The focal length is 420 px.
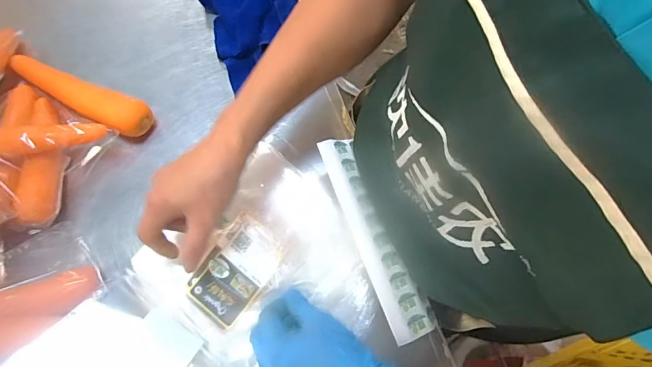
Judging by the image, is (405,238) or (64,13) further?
(64,13)

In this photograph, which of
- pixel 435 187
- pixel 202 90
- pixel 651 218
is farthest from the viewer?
pixel 202 90

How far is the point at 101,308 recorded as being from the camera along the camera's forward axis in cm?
41.0

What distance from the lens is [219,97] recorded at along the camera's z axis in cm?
52.4

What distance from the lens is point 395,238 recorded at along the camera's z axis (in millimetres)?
424

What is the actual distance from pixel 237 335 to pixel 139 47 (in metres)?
0.384

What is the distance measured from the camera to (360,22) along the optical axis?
1.147ft

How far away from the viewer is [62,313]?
401mm

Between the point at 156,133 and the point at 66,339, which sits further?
the point at 156,133

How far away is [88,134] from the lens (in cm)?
45.3

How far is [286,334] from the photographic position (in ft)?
1.250

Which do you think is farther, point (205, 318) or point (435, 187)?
point (205, 318)

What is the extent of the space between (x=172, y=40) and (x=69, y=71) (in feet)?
0.447

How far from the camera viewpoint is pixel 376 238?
0.425 m

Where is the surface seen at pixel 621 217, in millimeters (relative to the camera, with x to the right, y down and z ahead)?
(136, 15, 197)

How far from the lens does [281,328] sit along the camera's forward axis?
1.269ft

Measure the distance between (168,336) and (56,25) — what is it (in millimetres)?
433

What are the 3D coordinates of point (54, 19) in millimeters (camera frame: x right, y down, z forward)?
(-363, -219, 539)

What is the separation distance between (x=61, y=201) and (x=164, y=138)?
13.0cm

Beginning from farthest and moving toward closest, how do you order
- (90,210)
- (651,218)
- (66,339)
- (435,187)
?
(90,210), (66,339), (435,187), (651,218)

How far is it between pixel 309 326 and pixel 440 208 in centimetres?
16.7

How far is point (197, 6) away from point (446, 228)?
0.453 m

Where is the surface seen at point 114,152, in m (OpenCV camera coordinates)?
(-0.255, -0.038, 0.495)
